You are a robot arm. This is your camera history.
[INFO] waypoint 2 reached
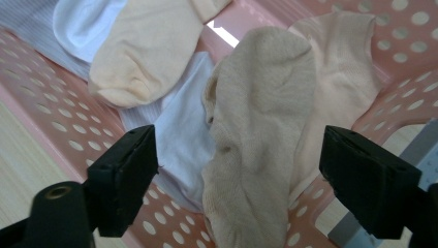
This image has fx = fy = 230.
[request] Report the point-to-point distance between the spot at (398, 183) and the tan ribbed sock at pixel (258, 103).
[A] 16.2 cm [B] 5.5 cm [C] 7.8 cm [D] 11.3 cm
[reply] [D] 11.3 cm
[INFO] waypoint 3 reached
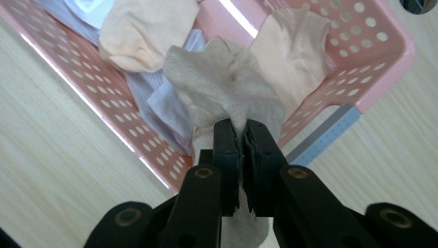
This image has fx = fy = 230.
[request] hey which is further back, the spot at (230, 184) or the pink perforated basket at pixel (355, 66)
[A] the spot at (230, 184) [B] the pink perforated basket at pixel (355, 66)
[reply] [B] the pink perforated basket at pixel (355, 66)
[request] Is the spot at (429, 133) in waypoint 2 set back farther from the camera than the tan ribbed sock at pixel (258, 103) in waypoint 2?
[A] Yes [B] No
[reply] [B] No
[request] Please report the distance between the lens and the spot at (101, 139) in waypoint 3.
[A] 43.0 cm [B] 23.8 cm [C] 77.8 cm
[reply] [B] 23.8 cm
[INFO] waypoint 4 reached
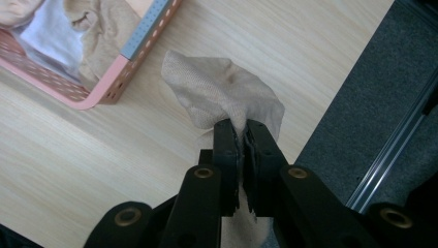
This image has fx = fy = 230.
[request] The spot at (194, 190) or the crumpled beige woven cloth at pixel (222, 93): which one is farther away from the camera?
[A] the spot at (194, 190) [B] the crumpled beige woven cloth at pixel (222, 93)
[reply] [B] the crumpled beige woven cloth at pixel (222, 93)
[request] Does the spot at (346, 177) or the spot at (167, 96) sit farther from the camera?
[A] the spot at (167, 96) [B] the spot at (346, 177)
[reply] [B] the spot at (346, 177)
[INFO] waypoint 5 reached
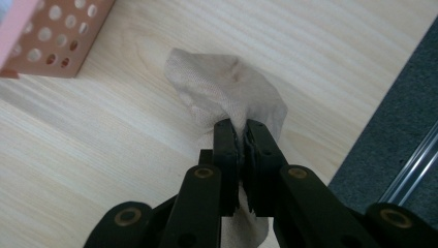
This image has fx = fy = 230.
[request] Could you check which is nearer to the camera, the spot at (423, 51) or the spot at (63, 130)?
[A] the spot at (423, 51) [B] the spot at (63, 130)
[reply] [B] the spot at (63, 130)
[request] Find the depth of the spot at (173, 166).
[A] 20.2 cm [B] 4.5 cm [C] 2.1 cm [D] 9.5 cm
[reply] [A] 20.2 cm
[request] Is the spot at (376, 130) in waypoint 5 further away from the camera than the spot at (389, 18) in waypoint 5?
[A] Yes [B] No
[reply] [A] Yes
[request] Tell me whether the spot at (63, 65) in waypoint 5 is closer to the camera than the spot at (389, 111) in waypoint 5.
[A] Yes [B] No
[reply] [A] Yes
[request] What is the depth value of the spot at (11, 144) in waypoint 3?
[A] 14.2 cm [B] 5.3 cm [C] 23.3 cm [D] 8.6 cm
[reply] [C] 23.3 cm
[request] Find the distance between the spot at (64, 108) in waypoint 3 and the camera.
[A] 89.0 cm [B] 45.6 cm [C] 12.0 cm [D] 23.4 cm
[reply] [D] 23.4 cm
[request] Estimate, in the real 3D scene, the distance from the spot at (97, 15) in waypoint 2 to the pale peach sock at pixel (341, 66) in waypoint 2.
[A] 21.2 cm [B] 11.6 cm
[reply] [A] 21.2 cm
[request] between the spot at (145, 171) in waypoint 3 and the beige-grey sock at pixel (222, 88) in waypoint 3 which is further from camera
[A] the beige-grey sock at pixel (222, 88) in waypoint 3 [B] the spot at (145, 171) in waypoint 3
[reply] [B] the spot at (145, 171) in waypoint 3
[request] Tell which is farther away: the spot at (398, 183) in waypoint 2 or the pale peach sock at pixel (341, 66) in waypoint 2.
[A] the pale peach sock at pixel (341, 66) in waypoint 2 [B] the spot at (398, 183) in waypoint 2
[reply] [A] the pale peach sock at pixel (341, 66) in waypoint 2
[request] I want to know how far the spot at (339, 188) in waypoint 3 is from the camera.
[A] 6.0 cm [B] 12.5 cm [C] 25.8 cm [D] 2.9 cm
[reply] [C] 25.8 cm
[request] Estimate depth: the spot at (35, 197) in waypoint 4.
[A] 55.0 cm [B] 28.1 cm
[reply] [B] 28.1 cm
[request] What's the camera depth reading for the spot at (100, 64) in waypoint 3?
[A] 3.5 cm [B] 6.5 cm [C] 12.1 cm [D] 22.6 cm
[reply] [D] 22.6 cm
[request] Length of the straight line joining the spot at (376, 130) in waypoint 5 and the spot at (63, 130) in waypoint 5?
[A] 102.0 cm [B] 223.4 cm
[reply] [A] 102.0 cm
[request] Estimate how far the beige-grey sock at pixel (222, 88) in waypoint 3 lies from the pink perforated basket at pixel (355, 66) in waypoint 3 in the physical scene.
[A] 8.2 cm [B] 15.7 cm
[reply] [B] 15.7 cm
